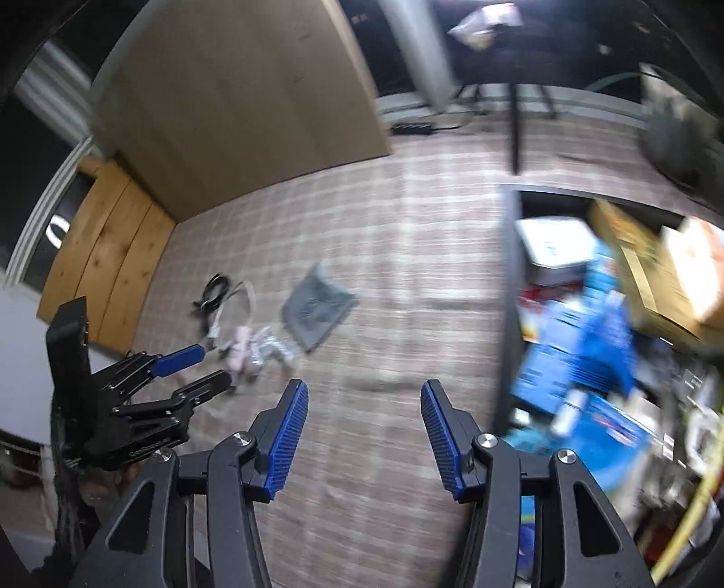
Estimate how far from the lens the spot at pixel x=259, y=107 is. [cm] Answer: 31.4 cm
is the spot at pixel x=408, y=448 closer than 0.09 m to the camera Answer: no
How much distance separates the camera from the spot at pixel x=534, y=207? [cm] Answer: 21.3 cm
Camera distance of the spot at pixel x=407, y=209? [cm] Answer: 30.9 cm
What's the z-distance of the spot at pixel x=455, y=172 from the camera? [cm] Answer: 30.4 cm
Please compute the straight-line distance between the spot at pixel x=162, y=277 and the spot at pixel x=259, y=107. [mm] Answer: 425 mm
